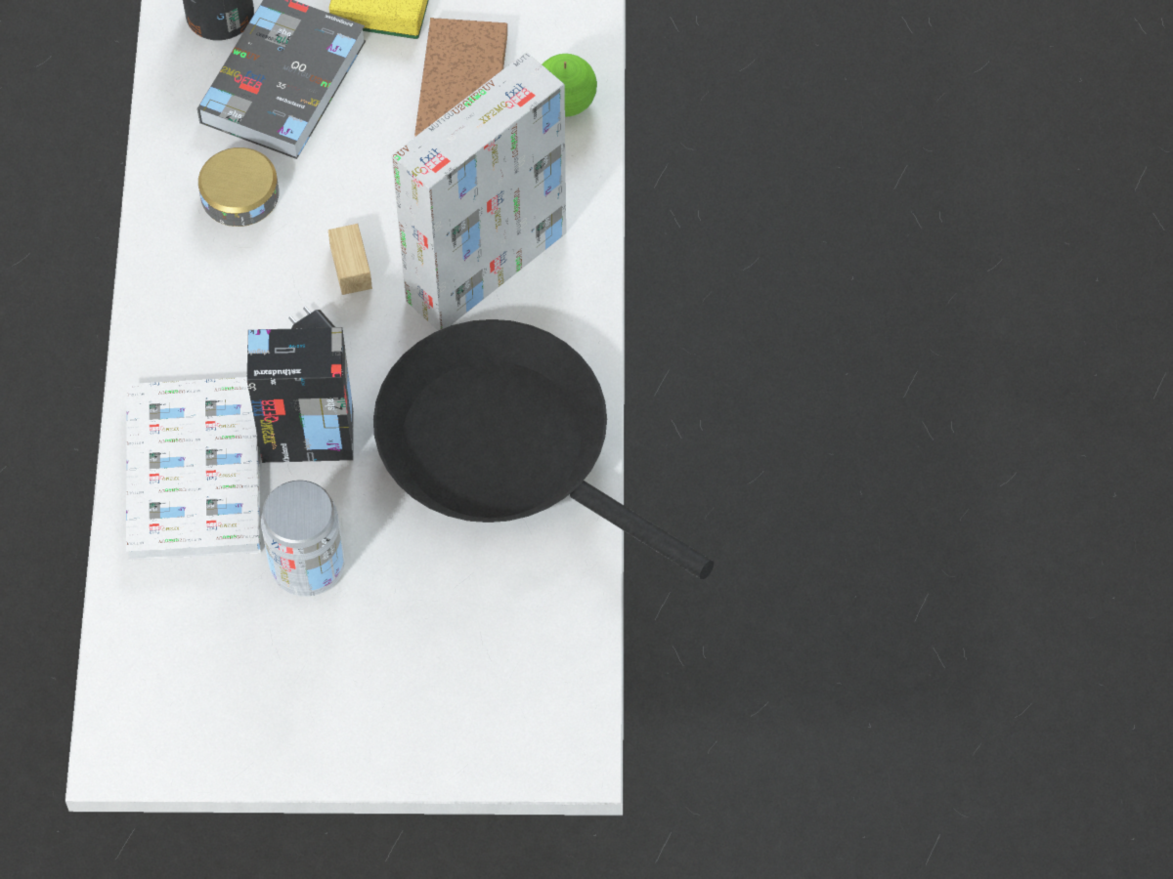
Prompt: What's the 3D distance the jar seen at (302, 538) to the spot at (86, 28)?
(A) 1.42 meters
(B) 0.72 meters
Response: A

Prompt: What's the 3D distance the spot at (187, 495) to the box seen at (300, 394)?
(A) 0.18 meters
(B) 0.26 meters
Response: A

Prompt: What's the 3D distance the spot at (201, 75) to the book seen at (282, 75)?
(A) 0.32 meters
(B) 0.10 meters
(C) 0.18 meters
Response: B

